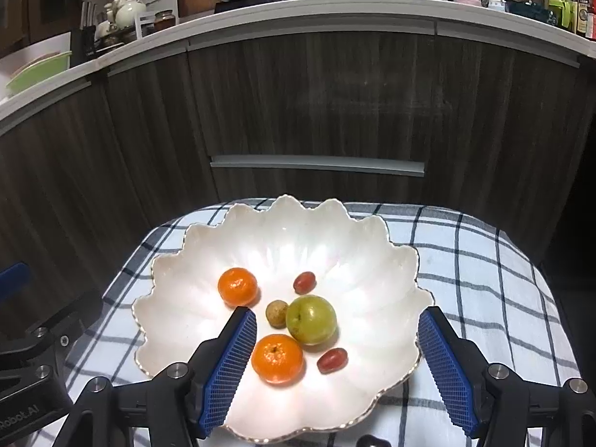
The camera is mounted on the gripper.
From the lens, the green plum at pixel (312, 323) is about 26 cm away.
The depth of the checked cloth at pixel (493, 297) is 31 cm.
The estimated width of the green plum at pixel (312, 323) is 5 cm.
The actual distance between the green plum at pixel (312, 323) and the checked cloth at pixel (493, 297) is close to 21 cm.
